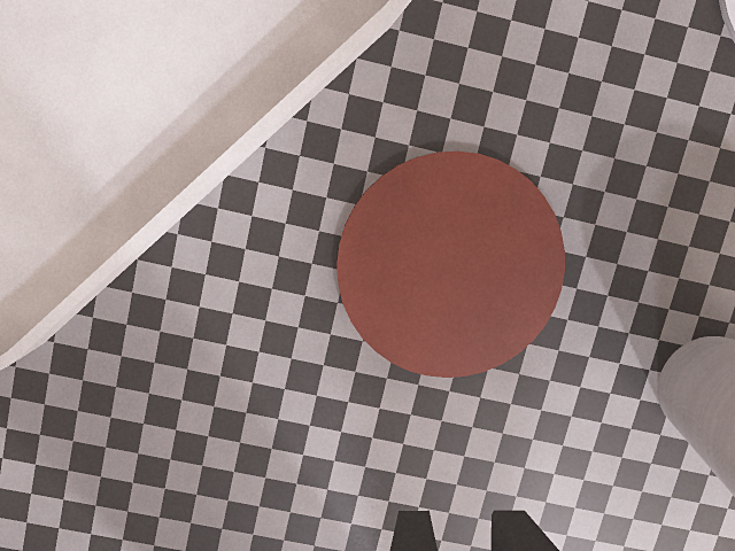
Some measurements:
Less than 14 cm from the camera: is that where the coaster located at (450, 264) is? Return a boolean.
False

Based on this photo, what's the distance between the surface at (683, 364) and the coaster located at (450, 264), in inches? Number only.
4.3

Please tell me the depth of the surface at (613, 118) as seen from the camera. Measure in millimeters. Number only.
264

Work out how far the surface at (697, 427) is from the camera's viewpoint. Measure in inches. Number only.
9.6

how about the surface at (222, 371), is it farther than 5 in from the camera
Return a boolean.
True

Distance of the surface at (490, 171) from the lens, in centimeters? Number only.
26.2

